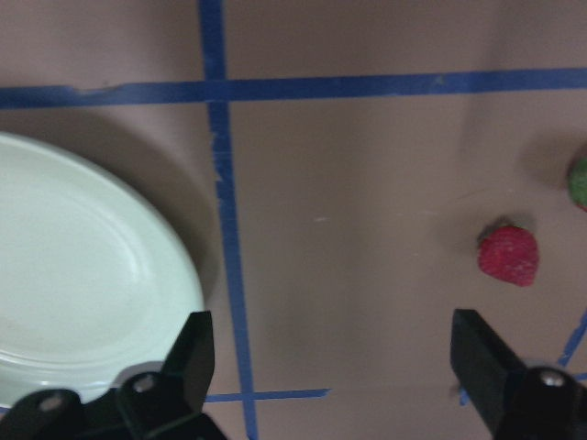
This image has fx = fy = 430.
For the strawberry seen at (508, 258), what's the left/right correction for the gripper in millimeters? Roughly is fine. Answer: 96 millimeters right
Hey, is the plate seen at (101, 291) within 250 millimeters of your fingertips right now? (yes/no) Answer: Yes
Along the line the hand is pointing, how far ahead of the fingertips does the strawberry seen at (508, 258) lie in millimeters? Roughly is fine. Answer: Approx. 69 millimeters
